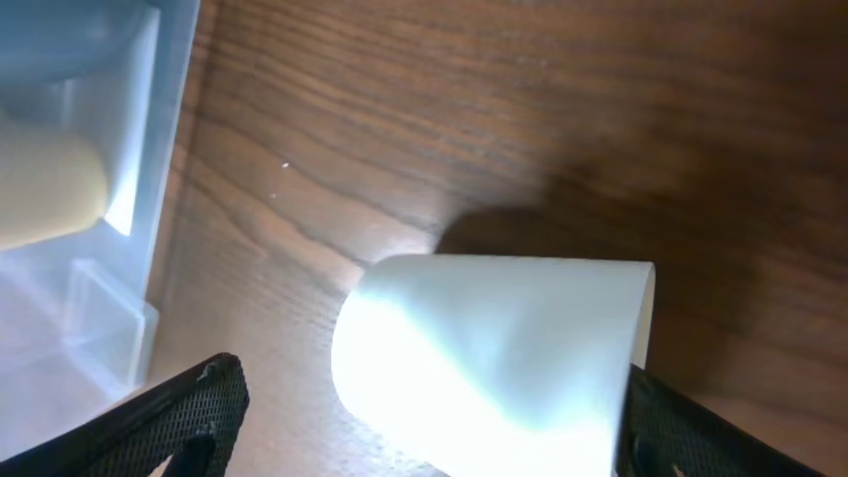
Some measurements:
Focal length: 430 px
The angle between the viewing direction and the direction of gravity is 27°.
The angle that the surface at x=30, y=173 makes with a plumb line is 9°.
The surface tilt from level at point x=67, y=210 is 86°.
